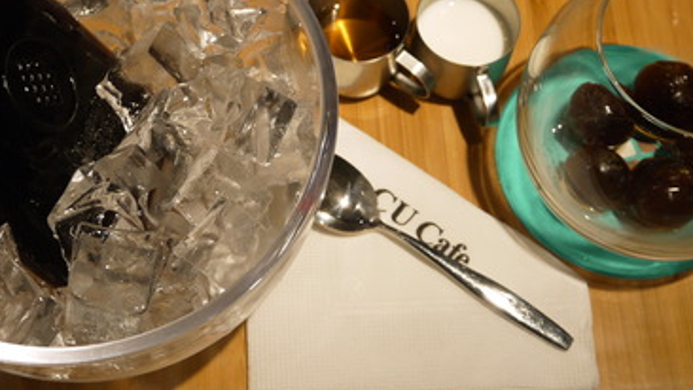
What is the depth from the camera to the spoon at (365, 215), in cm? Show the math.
Edge pixels: (330, 168), (566, 350)
True span across the view ≈ 11.2 cm
Span in pixels = √((566 − 330)² + (350 − 168)²) = 298 px
Focal length ≈ 1250 px
Distance from the camera = focal length × true span / span in pixels = 1250 × 11.2 / 298 = 47.0 cm
